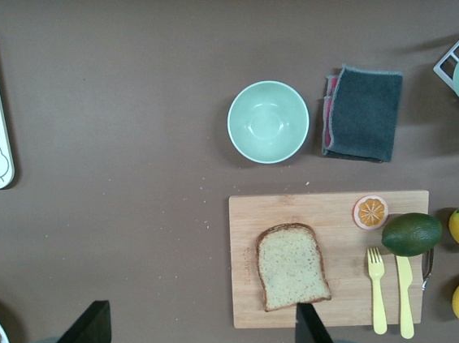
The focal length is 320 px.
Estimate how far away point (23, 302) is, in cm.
57.7
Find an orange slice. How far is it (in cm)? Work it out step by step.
Pixel: (370, 210)
Endpoints: (352, 212), (387, 212)
Size in pixels = 387 − 352 = 35 px
Physical size ≈ 5.7 cm
Distance = focal length × physical size ÷ size in pixels = 320 × 5.7 ÷ 35 = 52.1 cm
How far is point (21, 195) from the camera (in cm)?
54.5
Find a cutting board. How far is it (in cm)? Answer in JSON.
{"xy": [344, 242], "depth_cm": 52.3}
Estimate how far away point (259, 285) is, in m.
0.541
